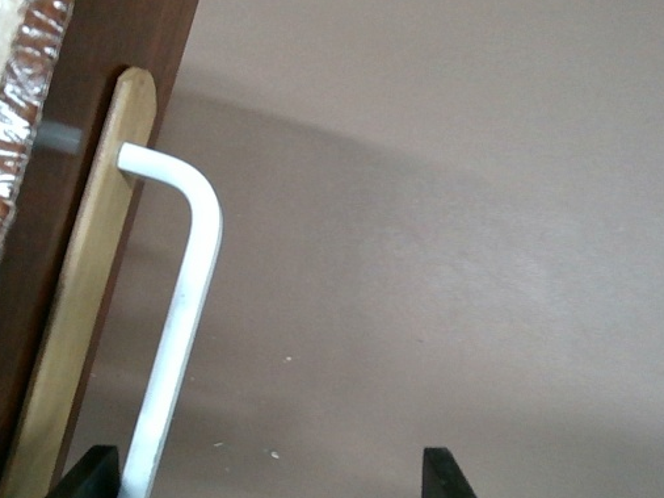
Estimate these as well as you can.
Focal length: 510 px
* **the spot at pixel (236, 330) depth estimate:** 0.28 metres
* **the spot at pixel (134, 129) distance to camera:** 0.14 metres
* **depth at the spot at pixel (490, 279):** 0.30 metres
* **the spot at pixel (449, 418) vs the spot at pixel (78, 181) closest:** the spot at pixel (78, 181)
